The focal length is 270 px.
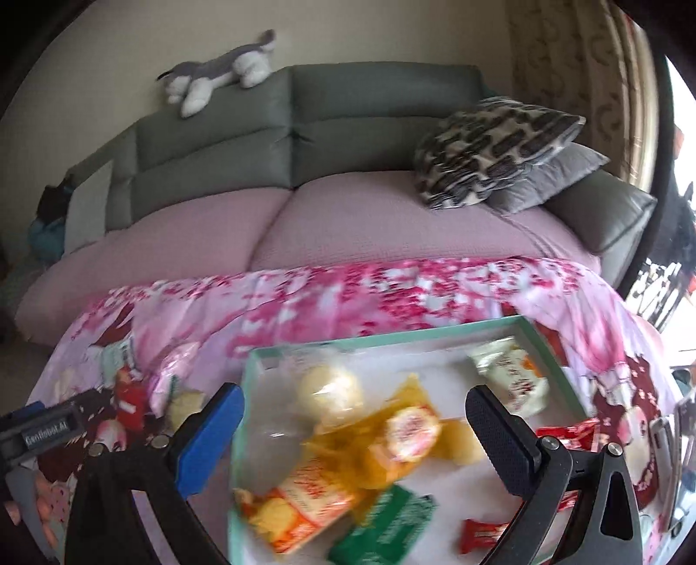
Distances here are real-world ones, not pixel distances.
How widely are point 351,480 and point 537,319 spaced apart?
292mm

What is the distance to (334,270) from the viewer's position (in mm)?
382

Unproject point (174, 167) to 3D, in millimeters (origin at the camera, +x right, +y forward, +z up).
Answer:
(-724, 797, 563)

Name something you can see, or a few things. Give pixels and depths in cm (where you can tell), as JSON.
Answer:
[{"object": "teal-rimmed box", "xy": [391, 341], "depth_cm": 25.3}, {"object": "pink seat cover", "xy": [370, 217], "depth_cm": 49.9}, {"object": "plush toy", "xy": [217, 73]}, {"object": "white packet", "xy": [513, 378], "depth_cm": 20.6}, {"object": "green packet", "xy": [391, 525], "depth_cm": 12.7}, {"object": "patterned cushion", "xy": [491, 152], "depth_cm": 41.9}]

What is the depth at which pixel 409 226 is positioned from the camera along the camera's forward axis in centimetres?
46.2

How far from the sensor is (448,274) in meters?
0.360

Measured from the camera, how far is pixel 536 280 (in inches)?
13.38

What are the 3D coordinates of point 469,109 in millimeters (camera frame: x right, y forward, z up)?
(297, 497, 505)

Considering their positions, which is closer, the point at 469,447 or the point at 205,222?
the point at 469,447

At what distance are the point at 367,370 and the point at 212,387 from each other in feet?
0.534

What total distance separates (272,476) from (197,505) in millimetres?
80

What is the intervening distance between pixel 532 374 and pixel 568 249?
420 millimetres

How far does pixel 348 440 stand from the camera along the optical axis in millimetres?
147

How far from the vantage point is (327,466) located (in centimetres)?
14.9

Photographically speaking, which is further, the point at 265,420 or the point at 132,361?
the point at 132,361

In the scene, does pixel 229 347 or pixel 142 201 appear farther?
pixel 142 201

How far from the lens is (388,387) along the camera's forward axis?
0.236m

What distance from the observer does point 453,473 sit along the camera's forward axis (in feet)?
0.554
